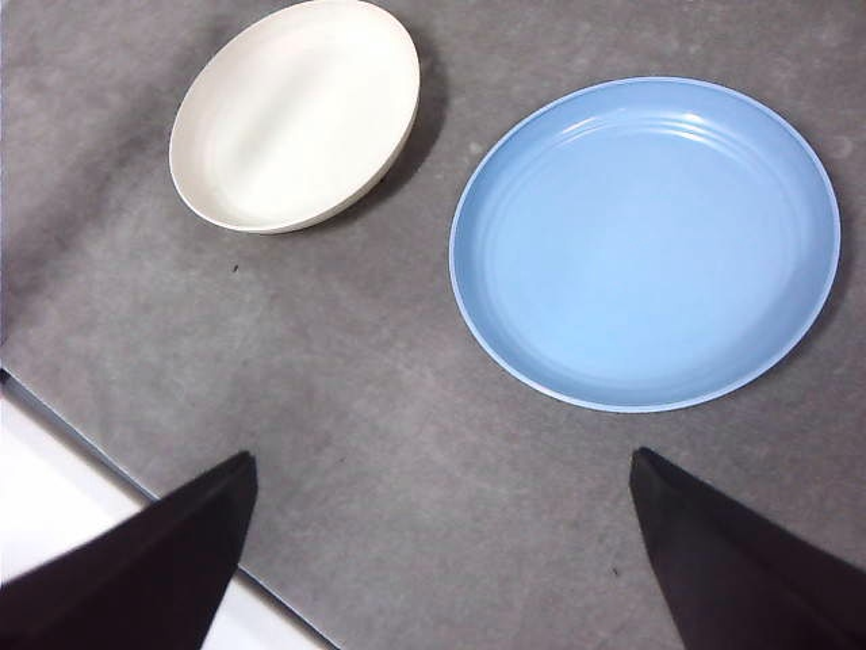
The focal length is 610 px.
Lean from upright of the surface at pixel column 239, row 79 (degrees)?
59
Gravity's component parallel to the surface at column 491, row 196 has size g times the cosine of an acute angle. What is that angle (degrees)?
49
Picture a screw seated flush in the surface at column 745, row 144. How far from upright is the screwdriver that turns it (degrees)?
32
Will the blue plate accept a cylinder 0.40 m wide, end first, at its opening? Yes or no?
No.
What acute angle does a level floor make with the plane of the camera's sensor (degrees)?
28
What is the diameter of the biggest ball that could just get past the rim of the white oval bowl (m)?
0.19
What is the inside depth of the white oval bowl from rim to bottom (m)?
0.02
